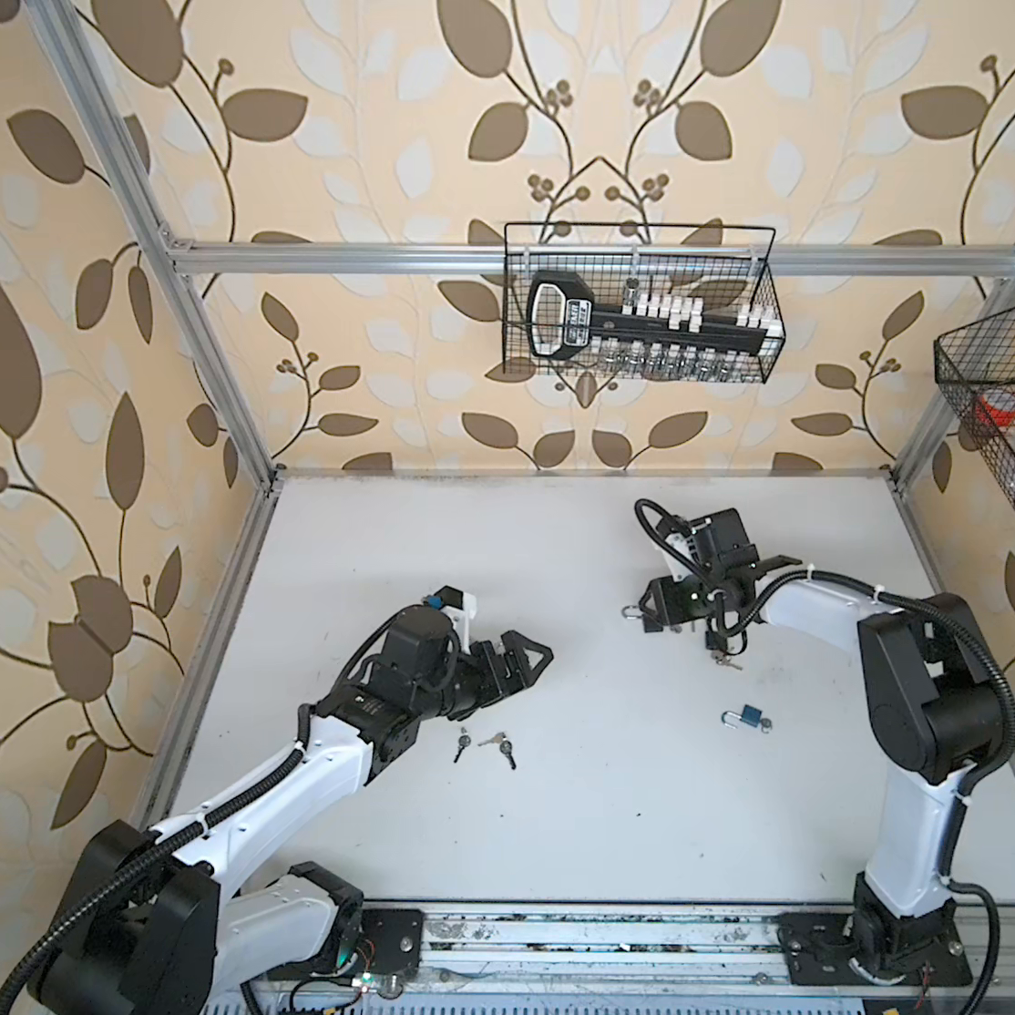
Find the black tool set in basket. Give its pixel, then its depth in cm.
(564, 318), 86.0 cm
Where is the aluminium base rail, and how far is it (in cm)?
(492, 969), 74.3 cm
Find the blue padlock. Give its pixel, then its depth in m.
(746, 717), 0.929 m
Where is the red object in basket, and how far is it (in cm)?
(994, 405), 88.8 cm
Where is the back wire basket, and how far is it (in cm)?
(633, 302), 83.5 cm
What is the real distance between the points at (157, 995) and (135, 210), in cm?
89.8
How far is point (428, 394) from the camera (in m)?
1.14
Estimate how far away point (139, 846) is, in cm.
43.3
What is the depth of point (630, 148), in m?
0.84
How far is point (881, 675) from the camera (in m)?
0.54
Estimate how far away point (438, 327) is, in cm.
103.5
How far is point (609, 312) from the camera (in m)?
0.85
